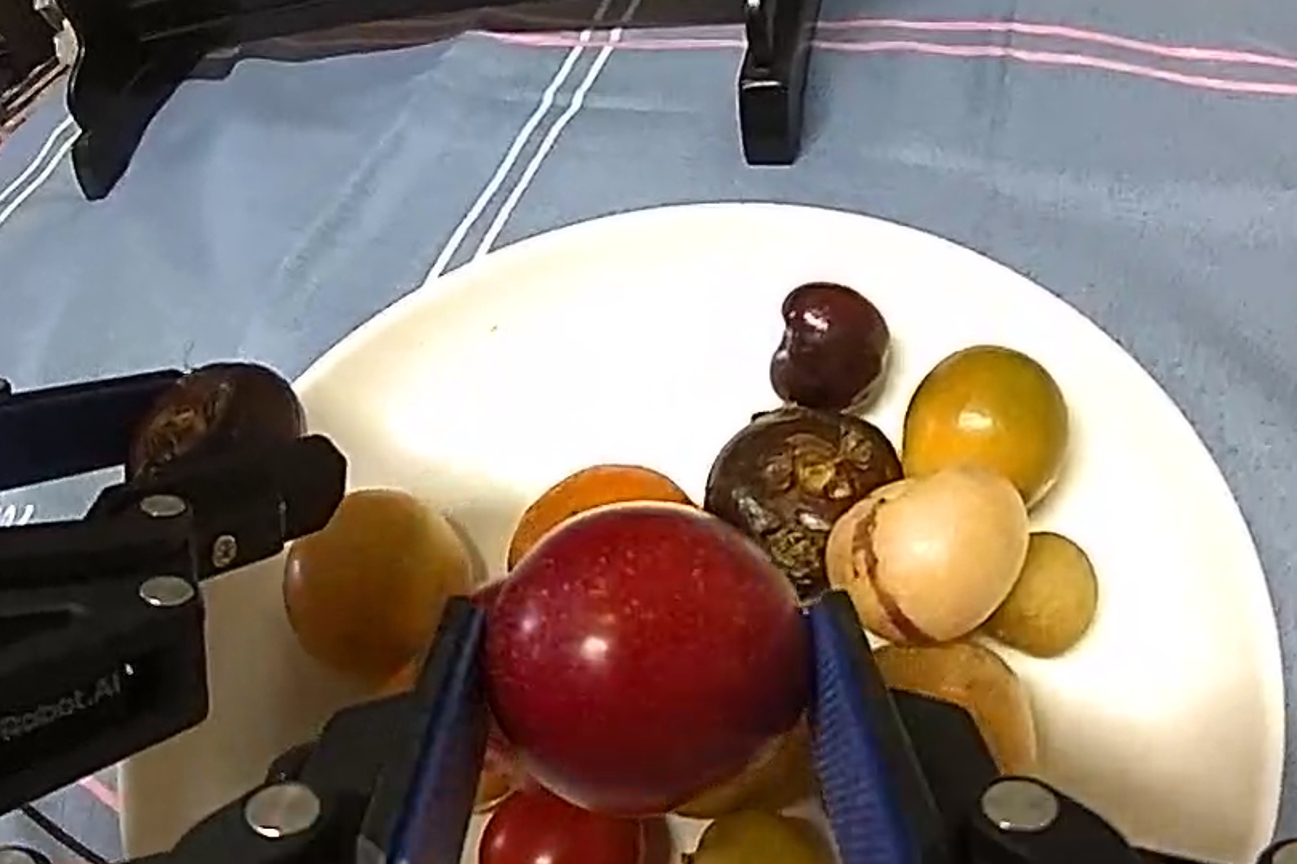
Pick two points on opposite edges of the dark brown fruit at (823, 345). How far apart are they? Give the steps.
Physical size ≈ 2.5 cm
Opposite edges: (784, 337), (886, 360)
Size in pixels = √((886 − 784)² + (360 − 337)²) = 105 px
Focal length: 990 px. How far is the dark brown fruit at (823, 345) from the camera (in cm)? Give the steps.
Depth = focal length × physical size ÷ size in pixels = 990 × 2.5 ÷ 105 = 23.6 cm
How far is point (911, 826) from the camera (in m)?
0.076
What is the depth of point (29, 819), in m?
0.223
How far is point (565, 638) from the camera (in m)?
0.104
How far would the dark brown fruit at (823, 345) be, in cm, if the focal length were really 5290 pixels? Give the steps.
Depth = focal length × physical size ÷ size in pixels = 5290 × 2.5 ÷ 105 = 126.0 cm
